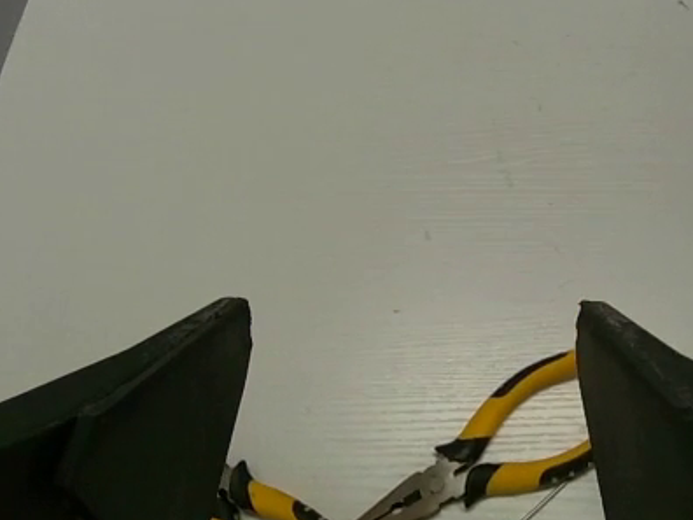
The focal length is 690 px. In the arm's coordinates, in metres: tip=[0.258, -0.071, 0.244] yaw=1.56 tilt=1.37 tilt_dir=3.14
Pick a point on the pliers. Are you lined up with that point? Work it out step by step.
Pliers: at (457, 477)
Where the gripper would land, going straight down: (439, 479)
Gap right in the picture ~ 0.009 m
Gap up in the picture ~ 0.001 m
Picture right, in the arm's axes = (cos(yaw), sin(yaw)) = (cos(1.56), sin(1.56)) = (0.011, 1.000)
Picture up, in the arm's axes = (-sin(yaw), cos(yaw)) = (-1.000, 0.011)
Move = gap right * picture right + gap up * picture up = 0.009 * (0.011, 1.000) + 0.001 * (-1.000, 0.011) = (-0.001, 0.009) m
Goal = tip + move = (0.258, -0.071) + (-0.001, 0.009) = (0.257, -0.062) m
Distance to move = sqrt((-0.001)**2 + 0.009**2) = 0.009 m
Lined up (within 0.02 m)? 0.009 < 0.02, so yes
